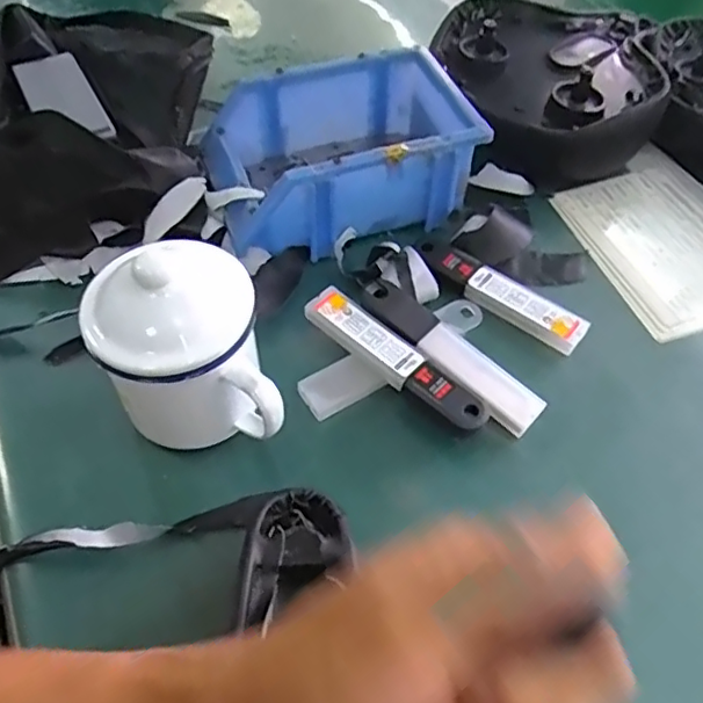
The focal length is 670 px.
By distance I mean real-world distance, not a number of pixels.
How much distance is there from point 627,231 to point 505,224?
97mm

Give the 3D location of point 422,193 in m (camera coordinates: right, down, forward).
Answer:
(0.050, -0.111, 0.474)

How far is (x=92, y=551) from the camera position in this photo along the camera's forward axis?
336 millimetres

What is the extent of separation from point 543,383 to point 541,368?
0.01 metres

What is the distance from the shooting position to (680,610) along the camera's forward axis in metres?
0.34

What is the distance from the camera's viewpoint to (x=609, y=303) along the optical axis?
45.5cm

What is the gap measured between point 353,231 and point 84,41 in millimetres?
351

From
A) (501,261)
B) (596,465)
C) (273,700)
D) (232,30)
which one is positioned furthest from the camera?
(232,30)

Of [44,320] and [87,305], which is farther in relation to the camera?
[44,320]

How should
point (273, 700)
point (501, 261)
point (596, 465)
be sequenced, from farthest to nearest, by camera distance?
1. point (501, 261)
2. point (596, 465)
3. point (273, 700)

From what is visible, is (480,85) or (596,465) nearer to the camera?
(596,465)

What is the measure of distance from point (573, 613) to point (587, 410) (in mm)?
253

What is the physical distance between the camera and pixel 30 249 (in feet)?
1.51

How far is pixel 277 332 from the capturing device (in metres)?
0.42

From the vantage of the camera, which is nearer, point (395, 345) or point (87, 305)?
point (87, 305)

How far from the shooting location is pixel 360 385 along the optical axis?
402mm

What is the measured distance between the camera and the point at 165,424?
359 millimetres

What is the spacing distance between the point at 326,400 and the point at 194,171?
0.20 meters

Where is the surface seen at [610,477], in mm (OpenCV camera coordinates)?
(144, 70, 375)

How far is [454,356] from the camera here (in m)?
0.40

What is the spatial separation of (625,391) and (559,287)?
90mm

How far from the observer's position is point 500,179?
1.716 feet

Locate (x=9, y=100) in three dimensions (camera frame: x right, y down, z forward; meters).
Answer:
(-0.278, -0.204, 0.548)
